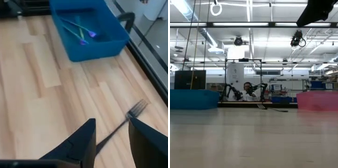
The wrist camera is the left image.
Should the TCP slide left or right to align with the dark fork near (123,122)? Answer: Right, judging by the image.
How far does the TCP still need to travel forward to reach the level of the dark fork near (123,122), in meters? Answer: Roughly 0.265 m ahead of the tips.
